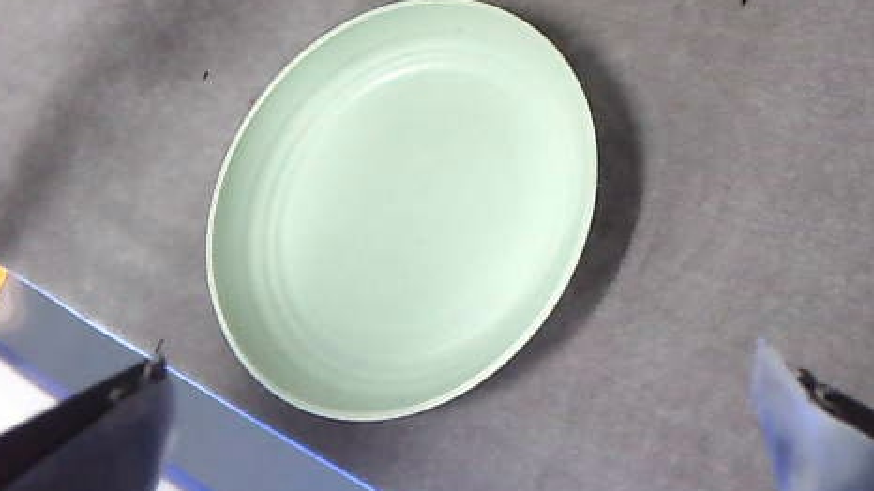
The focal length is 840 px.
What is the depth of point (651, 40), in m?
0.38
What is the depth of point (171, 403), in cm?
12.8
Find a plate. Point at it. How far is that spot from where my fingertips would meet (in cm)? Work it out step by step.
Where the fingertips would meet: at (471, 379), depth ≈ 13.4 cm
Plate: at (402, 208), depth ≈ 39.7 cm
Forward = object depth - fingertip depth = 39.7 - 13.4 = 26.3 cm
Right of the fingertips ≈ -3.3 cm
Down from the fingertips ≈ -2.9 cm
Straight-line distance = sqrt(forward^2 + right^2 + down^2) = sqrt(26.3^2 + (-3.3)^2 + (-2.9)^2) = 26.7 cm
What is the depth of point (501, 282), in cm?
36.3
